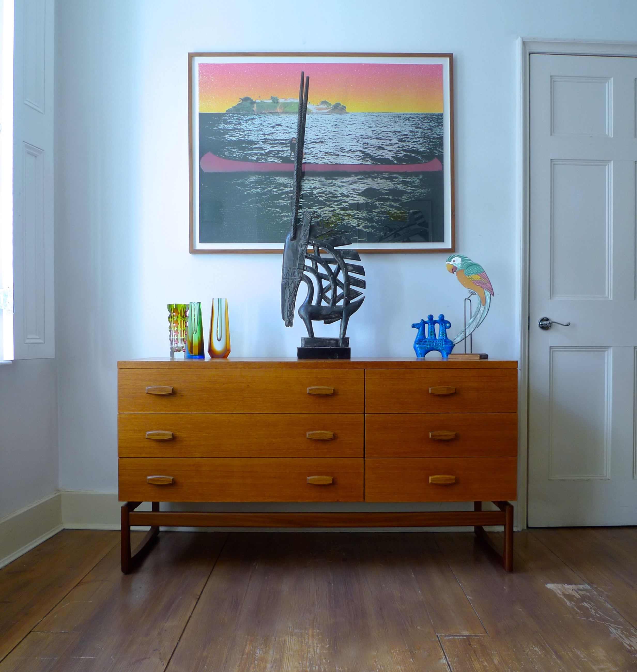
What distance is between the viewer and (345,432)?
1850 millimetres

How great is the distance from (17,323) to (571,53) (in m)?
2.72

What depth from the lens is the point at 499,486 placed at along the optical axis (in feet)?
6.08

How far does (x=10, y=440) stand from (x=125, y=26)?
1.93 meters

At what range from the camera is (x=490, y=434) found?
6.10ft

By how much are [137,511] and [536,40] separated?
2.72m

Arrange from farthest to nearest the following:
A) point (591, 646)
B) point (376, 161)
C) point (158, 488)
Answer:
point (376, 161), point (158, 488), point (591, 646)

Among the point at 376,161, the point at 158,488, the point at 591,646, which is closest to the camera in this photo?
the point at 591,646

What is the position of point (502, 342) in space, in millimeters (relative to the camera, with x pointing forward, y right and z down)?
(2346, 863, 31)

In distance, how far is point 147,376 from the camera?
186 cm

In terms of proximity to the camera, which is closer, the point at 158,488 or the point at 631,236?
the point at 158,488

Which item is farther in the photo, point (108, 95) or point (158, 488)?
point (108, 95)

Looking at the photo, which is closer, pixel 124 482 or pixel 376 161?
pixel 124 482

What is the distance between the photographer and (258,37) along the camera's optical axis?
2328mm

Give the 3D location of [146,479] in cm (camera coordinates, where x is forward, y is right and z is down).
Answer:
(186, -64, 53)

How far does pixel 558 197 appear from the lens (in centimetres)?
236

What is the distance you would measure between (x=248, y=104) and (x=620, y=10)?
1800 millimetres

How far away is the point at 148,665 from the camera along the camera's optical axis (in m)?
1.34

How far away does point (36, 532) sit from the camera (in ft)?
7.11

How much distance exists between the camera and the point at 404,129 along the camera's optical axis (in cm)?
233

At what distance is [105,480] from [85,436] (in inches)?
9.0

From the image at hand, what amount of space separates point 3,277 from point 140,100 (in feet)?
3.38

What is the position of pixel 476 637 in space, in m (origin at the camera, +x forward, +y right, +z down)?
(1.47, 0.46, 0.88)
